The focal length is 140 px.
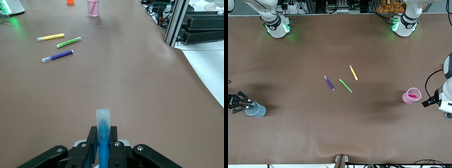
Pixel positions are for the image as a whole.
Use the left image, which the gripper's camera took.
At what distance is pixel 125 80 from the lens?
47.2cm

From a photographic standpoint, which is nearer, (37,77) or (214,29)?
(37,77)

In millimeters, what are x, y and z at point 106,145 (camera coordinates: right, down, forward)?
(-7, 67, 147)

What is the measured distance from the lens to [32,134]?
32.5 centimetres

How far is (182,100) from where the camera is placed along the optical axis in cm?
41.2

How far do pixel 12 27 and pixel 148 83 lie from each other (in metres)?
0.86

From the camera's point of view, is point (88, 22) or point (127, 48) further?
point (88, 22)

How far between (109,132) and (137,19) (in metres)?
0.94

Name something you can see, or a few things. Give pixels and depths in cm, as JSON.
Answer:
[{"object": "blue marker", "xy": [103, 121], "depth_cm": 14.6}]

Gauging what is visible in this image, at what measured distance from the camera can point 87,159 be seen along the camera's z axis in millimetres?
99

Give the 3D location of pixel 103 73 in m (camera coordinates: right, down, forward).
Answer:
(-0.034, -0.038, 0.495)

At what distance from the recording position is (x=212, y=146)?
311 mm

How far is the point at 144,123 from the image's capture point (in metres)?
0.35

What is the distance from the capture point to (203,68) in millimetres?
537

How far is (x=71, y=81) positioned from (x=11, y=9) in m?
0.86

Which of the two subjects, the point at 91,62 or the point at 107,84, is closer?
the point at 107,84

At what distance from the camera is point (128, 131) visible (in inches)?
13.21

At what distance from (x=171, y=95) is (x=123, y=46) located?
33.5 centimetres
